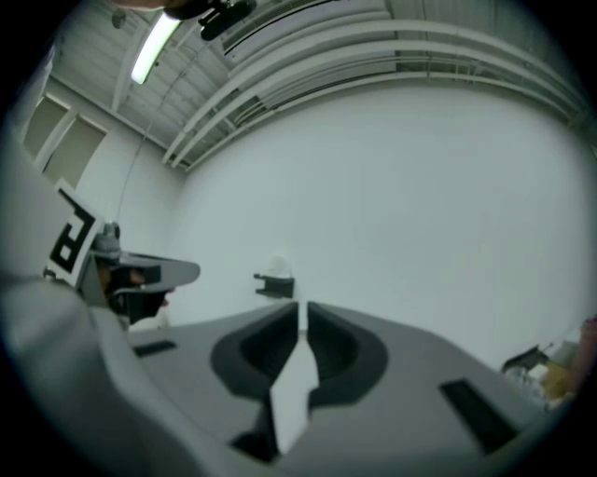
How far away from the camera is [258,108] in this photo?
44.23 inches

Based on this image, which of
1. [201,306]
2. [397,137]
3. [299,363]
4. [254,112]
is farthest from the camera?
[254,112]

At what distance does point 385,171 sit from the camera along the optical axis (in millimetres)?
572

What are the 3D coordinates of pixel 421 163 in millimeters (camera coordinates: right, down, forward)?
(567, -336, 503)

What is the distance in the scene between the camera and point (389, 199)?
1.756ft

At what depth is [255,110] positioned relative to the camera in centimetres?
113.9

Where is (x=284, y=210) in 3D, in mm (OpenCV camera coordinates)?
(-90, -133, 758)

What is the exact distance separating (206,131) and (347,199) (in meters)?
1.81

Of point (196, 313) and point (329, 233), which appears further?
point (196, 313)

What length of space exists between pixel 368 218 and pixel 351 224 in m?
0.08

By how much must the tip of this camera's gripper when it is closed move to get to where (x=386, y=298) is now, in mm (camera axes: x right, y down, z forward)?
(321, 185, 339)

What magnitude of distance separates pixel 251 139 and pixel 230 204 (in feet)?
2.51

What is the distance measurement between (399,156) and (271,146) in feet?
2.99

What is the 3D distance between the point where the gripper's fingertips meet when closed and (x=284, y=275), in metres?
0.53

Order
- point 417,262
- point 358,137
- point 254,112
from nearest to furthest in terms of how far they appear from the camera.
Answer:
point 417,262 < point 358,137 < point 254,112

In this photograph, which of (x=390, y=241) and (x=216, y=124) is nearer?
(x=390, y=241)

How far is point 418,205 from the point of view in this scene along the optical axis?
47.6 cm

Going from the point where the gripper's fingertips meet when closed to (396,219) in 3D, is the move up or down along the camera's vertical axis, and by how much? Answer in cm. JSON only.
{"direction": "up", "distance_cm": 11.4}

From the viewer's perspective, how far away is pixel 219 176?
4.180 feet

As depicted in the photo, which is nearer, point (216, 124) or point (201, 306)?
point (201, 306)

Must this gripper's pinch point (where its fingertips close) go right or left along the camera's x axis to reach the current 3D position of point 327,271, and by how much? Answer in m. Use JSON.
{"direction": "right", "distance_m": 0.118}

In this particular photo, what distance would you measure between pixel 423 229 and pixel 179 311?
194.9cm

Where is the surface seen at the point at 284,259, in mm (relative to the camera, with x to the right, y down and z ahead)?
(-81, 118, 647)

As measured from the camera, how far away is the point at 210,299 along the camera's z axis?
84.6cm

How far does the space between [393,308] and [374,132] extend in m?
0.89

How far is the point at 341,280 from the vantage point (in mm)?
536

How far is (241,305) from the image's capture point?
2.352 ft
